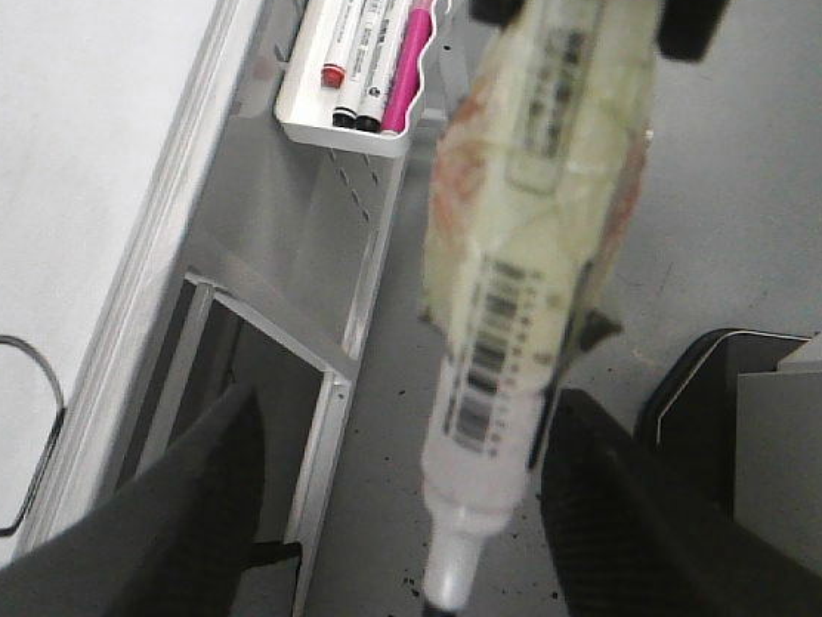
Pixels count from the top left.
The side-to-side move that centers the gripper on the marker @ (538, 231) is 1.6 centimeters right.
